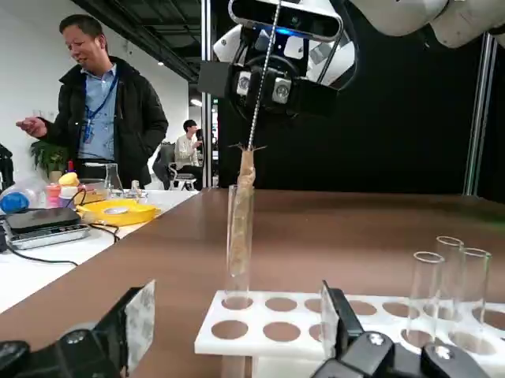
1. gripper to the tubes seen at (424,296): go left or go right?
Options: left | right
right
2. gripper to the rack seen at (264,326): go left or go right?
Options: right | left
right
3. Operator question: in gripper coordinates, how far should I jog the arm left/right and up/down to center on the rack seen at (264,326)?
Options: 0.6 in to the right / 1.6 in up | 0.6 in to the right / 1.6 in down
0.6 in to the right / 1.6 in down
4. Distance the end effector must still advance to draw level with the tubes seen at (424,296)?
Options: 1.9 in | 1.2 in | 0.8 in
0.8 in
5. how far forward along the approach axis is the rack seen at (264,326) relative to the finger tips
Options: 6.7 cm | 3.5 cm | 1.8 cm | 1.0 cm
3.5 cm
